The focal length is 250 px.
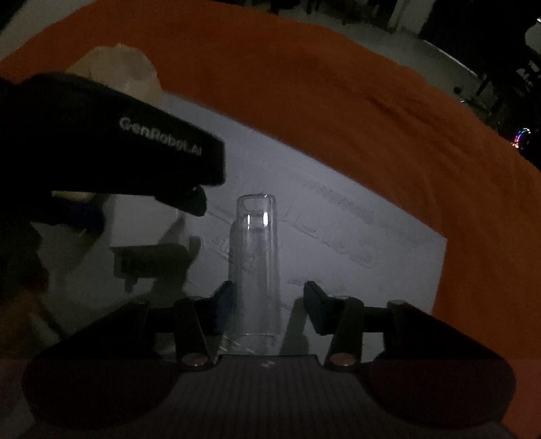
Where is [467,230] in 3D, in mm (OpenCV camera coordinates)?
(259, -3, 267)

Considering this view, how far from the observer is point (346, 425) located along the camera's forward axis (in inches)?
1.39

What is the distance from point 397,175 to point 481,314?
215mm

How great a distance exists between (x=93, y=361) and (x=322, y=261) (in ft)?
0.635

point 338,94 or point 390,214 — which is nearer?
point 390,214

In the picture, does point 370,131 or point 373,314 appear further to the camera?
point 370,131

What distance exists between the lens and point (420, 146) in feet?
1.045

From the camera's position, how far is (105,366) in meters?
0.046

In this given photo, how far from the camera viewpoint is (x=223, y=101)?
324 mm

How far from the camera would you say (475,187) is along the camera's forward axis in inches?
11.74

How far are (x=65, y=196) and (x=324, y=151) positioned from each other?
0.282 m

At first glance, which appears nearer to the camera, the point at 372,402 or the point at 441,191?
the point at 372,402

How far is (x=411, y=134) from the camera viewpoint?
326 mm

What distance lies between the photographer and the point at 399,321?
0.257 ft

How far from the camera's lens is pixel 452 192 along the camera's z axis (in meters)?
0.290

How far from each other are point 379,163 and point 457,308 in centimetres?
20.5

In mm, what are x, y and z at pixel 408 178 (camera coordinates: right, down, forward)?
(175, -71, 291)

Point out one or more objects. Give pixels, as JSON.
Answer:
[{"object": "clear tube", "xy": [255, 263]}]
